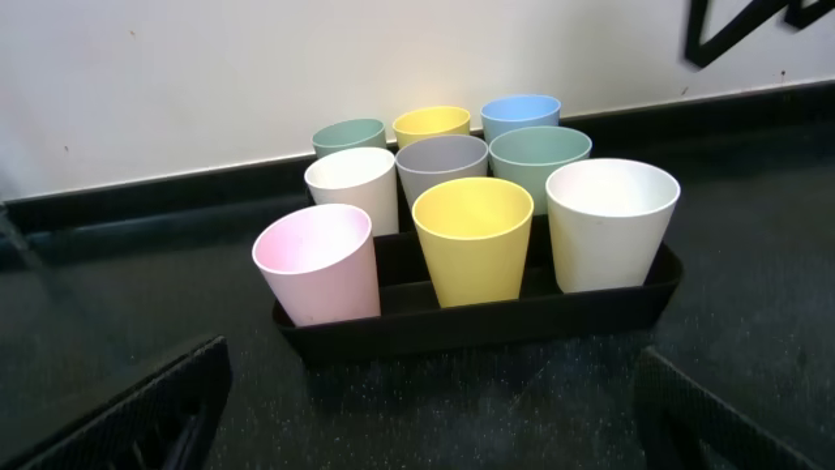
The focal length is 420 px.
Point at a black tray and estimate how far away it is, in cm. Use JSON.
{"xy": [419, 327], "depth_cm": 28.3}
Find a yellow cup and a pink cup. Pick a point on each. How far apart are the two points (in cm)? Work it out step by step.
Yellow cup: pixel (471, 213), depth ~ 32.6 cm
Pink cup: pixel (315, 247), depth ~ 31.3 cm
Difference in the image plane ~ 12.1 cm
Depth difference = 32.6 - 31.3 = 1.3 cm
Distance = sqrt(difference in the image plane**2 + depth difference**2) = sqrt(12.1**2 + 1.3**2) = 12.2 cm
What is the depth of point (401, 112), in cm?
53.0
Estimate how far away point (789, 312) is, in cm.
29.0
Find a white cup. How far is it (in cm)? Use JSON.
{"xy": [613, 196], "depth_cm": 31.8}
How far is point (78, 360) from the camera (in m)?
0.358
